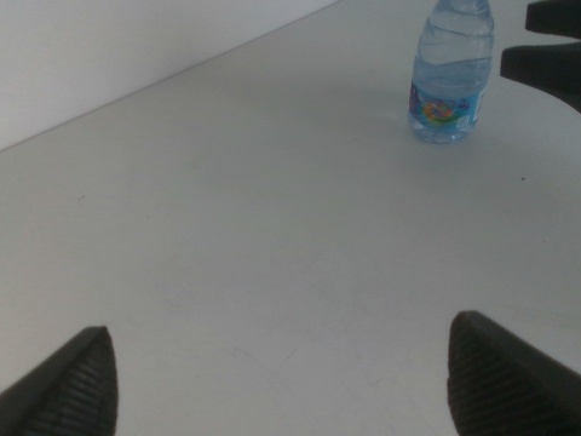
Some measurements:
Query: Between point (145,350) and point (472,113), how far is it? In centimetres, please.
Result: 34.4 centimetres
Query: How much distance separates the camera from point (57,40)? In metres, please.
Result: 0.524 metres
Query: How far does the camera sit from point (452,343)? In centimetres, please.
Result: 11.9 centimetres
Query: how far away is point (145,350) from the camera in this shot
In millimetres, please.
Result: 409 millimetres
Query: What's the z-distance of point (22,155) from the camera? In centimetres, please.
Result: 55.6 centimetres
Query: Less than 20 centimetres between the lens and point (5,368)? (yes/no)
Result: no
